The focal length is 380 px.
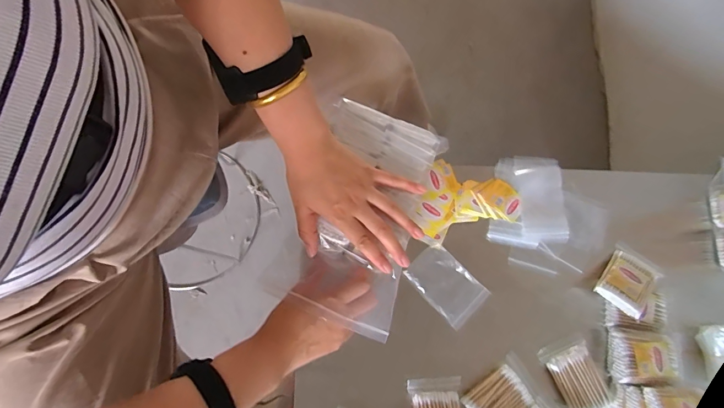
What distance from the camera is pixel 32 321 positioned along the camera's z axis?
0.354 m

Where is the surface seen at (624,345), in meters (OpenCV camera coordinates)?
(0.321, 0.173, 0.471)

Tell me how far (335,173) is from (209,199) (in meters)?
0.203

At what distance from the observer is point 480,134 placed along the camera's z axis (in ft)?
3.710

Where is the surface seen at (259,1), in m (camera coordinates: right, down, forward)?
(-0.083, -0.165, 0.314)

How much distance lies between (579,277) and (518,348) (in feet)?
0.418

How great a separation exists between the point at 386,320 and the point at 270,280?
53.0cm

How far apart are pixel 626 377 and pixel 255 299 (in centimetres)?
73.6

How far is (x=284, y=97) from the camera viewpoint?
1.219ft

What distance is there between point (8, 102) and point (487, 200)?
48.0 cm

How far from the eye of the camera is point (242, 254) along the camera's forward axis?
0.944 m

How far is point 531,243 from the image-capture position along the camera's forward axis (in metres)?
0.515

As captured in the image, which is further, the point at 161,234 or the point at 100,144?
the point at 161,234

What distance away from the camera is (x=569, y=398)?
18.51 inches

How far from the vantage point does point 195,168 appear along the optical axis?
0.422m

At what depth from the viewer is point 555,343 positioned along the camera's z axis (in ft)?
1.612

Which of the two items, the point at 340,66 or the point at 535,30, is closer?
the point at 340,66

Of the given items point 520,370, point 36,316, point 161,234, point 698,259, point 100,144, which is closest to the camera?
point 100,144

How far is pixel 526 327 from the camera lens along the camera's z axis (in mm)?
493

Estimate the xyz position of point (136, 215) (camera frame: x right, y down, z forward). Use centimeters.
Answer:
(-22.9, 1.2, 39.2)

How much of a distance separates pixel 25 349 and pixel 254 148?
67.0 cm

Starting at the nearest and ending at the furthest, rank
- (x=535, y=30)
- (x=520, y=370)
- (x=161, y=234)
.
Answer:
(x=161, y=234), (x=520, y=370), (x=535, y=30)

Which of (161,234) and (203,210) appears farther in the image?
(203,210)
